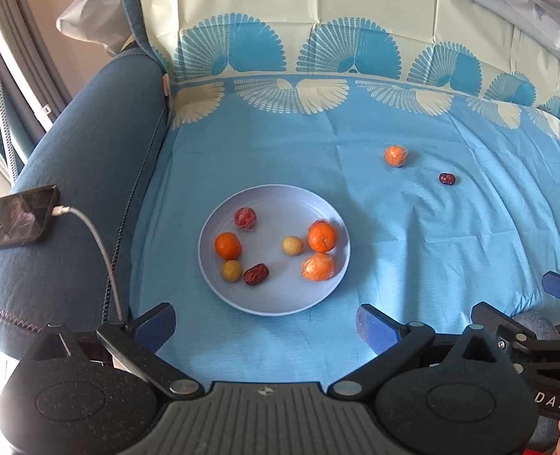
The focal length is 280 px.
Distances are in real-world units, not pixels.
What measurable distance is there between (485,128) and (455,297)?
48.8cm

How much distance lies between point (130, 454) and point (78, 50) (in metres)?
1.045

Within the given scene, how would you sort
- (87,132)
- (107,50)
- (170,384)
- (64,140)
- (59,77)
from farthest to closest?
(59,77) > (107,50) > (87,132) > (64,140) > (170,384)

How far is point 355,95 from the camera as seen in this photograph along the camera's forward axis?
1.877 feet

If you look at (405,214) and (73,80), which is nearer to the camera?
(405,214)

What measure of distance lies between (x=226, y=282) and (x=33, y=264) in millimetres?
233

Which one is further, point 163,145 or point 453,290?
point 163,145

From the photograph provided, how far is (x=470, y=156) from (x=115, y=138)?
2.168 ft

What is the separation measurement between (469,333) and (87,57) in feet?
3.490

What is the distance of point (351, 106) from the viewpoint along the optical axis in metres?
0.549

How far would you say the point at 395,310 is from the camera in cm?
30.7

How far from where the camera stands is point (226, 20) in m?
0.476

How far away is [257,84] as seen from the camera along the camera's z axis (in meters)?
0.590

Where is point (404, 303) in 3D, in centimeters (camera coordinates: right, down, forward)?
(15.5, 9.2, 31.1)

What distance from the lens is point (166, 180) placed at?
1.424 ft

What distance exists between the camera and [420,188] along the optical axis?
1.386 feet

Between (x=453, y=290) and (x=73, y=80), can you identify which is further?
(x=73, y=80)

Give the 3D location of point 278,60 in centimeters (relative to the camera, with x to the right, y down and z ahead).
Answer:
(0.0, -38.7, 56.2)

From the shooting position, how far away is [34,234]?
0.676 ft

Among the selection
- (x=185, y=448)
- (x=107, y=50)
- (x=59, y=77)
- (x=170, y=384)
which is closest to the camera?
(x=185, y=448)

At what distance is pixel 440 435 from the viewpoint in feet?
0.123

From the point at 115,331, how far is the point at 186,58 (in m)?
0.625

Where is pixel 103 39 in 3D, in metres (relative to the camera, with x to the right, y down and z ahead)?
(-0.423, -0.470, 0.461)
